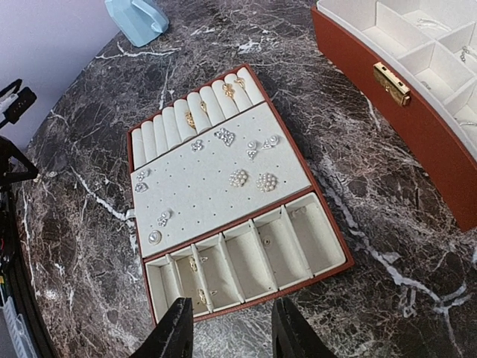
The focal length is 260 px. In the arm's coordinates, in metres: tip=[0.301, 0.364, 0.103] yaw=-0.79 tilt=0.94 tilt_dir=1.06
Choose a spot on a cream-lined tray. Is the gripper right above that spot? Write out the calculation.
Cream-lined tray: pixel (425, 37)
Going straight down, the gripper lands at: (270, 302)
Gap right in the image ≈ 0.175 m
Gap up in the image ≈ 0.198 m
Image right, in the arm's axes = (cos(yaw), sin(yaw)) = (cos(-0.79), sin(-0.79)) = (0.704, -0.710)
Image up, in the arm's axes = (-sin(yaw), cos(yaw)) = (0.710, 0.704)
Move = gap right × image right + gap up × image up = 0.175 × (0.704, -0.710) + 0.198 × (0.710, 0.704) = (0.264, 0.015) m
Target = tip + move = (0.301, 0.364) + (0.264, 0.015) = (0.565, 0.379) m
Length of the move = √(0.264² + 0.015²) = 0.264 m
Lined up (within 0.02 m)? 0.264 ≥ 0.02, so no
